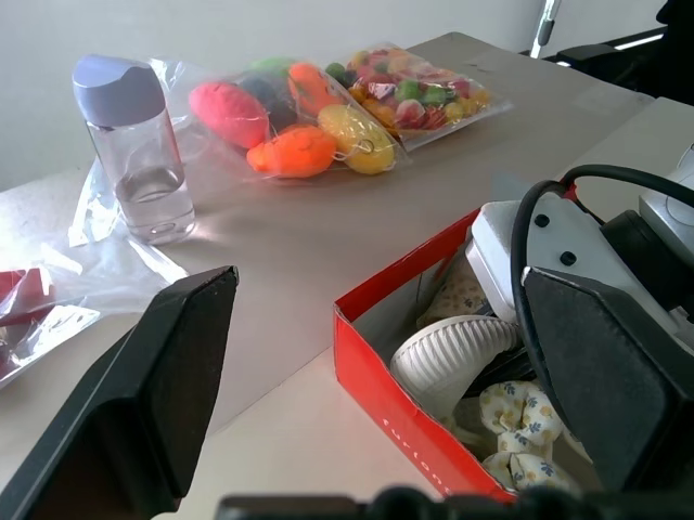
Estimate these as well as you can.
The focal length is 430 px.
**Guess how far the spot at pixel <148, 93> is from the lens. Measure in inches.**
Depth: 11.4 inches.

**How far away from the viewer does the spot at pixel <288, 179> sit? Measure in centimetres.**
Around 40.7 centimetres.

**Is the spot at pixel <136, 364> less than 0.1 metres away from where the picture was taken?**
Yes

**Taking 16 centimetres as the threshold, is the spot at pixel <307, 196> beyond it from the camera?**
Yes

